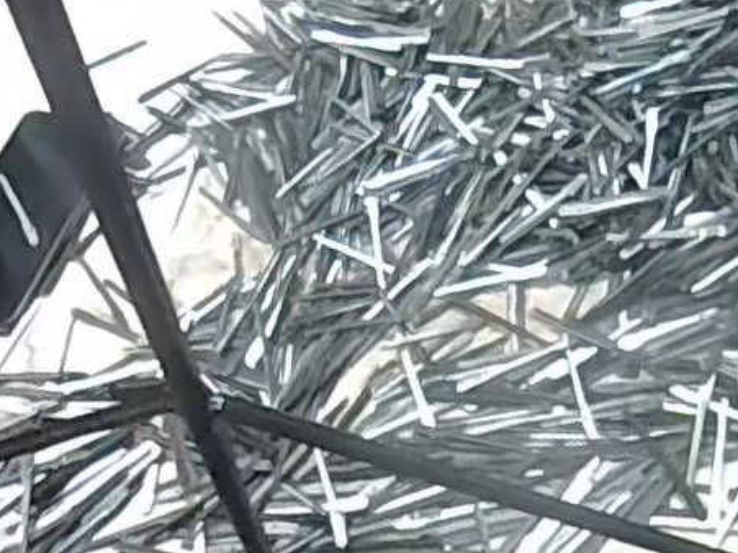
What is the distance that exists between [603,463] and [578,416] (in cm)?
2.9

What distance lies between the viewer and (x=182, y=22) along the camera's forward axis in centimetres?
77.0

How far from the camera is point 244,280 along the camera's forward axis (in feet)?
2.012

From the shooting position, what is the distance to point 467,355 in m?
0.566

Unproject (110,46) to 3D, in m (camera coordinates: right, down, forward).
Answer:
(-0.200, -0.181, 0.756)

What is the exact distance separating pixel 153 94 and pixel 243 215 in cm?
14.1

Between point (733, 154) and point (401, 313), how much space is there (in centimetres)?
22.5

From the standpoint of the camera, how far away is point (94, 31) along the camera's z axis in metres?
0.762

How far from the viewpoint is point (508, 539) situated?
0.501 m

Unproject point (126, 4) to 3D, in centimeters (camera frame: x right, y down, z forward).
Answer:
(-19.6, -22.4, 78.5)

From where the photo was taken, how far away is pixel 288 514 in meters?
0.520

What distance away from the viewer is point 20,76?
2.492 feet

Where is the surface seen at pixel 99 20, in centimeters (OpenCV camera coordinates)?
(-21.4, -20.6, 77.0)

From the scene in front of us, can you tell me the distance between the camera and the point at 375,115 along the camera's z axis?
67.4cm

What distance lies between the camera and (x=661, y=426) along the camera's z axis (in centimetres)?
52.3
